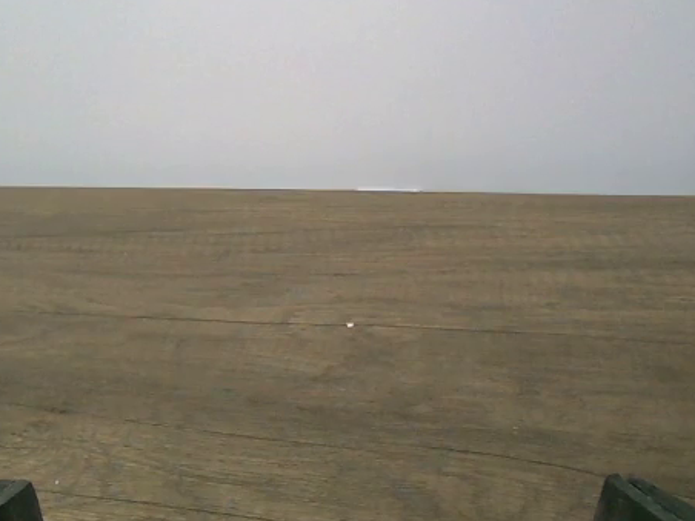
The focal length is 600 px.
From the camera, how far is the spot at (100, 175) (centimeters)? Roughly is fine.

51 centimeters

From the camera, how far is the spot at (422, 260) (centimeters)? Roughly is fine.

38 centimeters

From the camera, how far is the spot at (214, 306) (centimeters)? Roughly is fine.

34 centimeters

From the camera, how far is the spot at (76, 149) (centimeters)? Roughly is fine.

50 centimeters

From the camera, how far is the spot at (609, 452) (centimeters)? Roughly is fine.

25 centimeters

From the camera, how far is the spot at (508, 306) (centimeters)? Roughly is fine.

34 centimeters

